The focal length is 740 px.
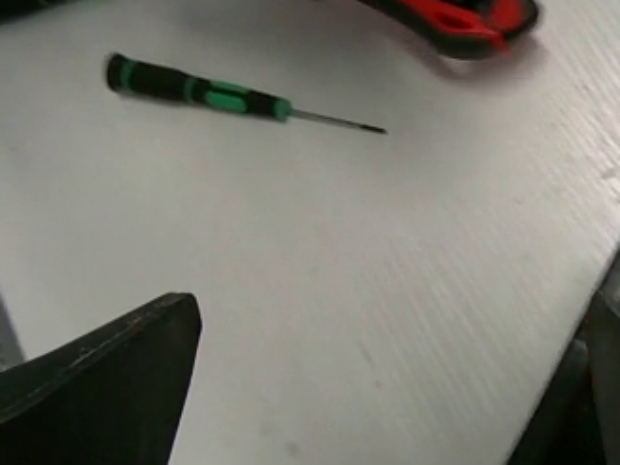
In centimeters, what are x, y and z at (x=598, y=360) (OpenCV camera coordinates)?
(5.6, 2.5, 13.8)

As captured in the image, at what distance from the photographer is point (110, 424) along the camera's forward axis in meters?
0.115

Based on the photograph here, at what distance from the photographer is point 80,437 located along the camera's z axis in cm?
10.5

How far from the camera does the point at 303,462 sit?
32.6 centimetres

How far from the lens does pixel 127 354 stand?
121mm

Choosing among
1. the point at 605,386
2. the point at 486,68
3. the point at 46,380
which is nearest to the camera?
the point at 46,380

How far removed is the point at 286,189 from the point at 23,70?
6.89 inches

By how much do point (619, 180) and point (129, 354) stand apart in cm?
23.3

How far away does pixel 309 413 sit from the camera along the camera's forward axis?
32.8 cm

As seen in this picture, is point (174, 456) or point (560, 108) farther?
point (174, 456)

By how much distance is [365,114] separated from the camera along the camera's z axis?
1.118 ft

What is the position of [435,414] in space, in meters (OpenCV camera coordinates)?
(0.053, 0.076, 0.306)

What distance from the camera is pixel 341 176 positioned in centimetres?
34.1

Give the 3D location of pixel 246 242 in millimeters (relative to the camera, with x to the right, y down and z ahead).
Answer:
(-28, 5, 354)

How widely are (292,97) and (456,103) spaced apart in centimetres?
8.0

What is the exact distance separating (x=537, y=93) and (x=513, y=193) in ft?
0.149

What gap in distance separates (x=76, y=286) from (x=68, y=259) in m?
0.015

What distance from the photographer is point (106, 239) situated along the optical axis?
38.6 cm

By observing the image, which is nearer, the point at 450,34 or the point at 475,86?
the point at 450,34

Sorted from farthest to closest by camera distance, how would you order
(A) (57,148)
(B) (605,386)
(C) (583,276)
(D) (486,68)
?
1. (A) (57,148)
2. (D) (486,68)
3. (C) (583,276)
4. (B) (605,386)

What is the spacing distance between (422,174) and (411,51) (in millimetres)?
59

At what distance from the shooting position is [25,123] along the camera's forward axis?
16.50 inches

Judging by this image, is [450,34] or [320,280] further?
[320,280]
